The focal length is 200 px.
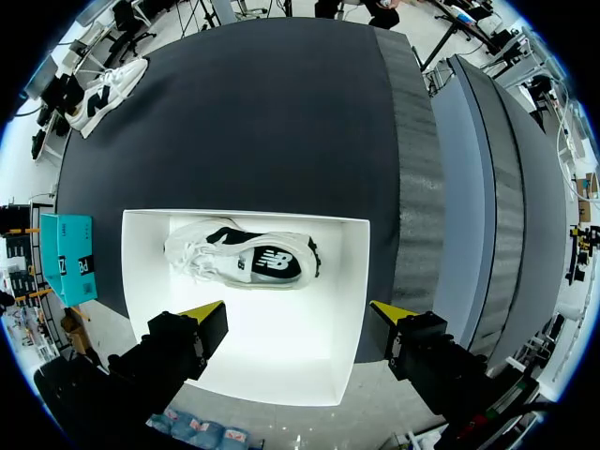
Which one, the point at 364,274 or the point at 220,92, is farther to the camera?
the point at 220,92

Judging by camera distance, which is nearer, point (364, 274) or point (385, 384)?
point (364, 274)

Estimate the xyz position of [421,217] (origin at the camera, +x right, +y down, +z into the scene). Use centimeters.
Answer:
(25.7, -2.7, 35.7)

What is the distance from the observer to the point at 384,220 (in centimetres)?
36.0

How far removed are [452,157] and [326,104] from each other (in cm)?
33.0

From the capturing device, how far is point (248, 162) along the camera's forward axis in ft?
1.197

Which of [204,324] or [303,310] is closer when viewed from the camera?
[204,324]

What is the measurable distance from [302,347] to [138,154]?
0.629 m

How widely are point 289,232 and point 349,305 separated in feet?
0.537

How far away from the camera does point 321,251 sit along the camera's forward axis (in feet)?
1.189

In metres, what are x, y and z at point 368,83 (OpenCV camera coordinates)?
(0.167, -0.347, 0.354)

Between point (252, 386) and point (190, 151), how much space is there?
49.8 centimetres

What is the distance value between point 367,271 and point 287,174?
233 mm

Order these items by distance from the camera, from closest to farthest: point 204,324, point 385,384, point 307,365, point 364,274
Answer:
point 204,324
point 364,274
point 307,365
point 385,384

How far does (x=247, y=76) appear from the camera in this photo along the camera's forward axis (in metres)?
0.362

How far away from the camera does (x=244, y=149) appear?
365 millimetres

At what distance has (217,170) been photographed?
367 millimetres

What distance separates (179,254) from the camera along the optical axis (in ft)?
0.983

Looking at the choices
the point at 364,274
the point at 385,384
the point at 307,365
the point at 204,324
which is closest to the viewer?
the point at 204,324

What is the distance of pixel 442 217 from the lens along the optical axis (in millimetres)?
356

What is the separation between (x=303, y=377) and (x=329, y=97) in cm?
58.4

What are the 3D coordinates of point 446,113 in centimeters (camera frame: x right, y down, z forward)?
(40.0, -31.3, 35.2)

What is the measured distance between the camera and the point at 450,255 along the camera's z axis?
0.358m
